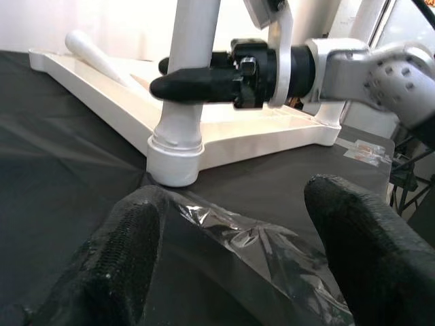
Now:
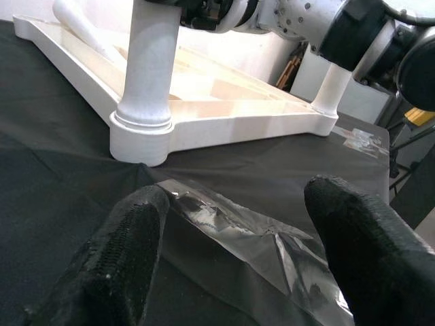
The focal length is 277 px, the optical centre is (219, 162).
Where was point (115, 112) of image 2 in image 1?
[152, 137]
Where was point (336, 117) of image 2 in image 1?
[338, 127]
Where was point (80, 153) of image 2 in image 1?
[124, 174]
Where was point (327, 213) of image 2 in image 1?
on the gripper
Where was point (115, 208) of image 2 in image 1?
on the gripper
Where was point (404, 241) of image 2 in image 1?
on the gripper
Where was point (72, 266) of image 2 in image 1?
on the gripper
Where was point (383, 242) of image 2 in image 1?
on the gripper
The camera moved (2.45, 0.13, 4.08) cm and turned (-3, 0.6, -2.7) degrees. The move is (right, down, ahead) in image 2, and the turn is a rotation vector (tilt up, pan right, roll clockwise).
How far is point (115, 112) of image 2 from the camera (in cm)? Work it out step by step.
In image 1: (152, 137)
Lens distortion: small
Without the rotation = (152, 137) rotated by (3, -0.6, 2.7) degrees = (150, 119)
Shift in x = 150 - 115 = 35 px
Pixels from centre = 150 - 219 = -69 px
Depth = (focal length * move right - pixels from centre * move ahead) / shift = (277 * 2.45 - (-69) * 4.08) / 35 = (678.65 - (-281.52)) / 35 = 960.17 / 35 = 27.4 cm
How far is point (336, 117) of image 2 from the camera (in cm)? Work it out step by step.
In image 1: (338, 127)
Lens distortion: small
Without the rotation = (338, 127) rotated by (3, -0.6, 2.7) degrees = (337, 118)
Shift in x = 337 - 336 = 1 px, too small to triangulate
Depth ~ 50.7 cm
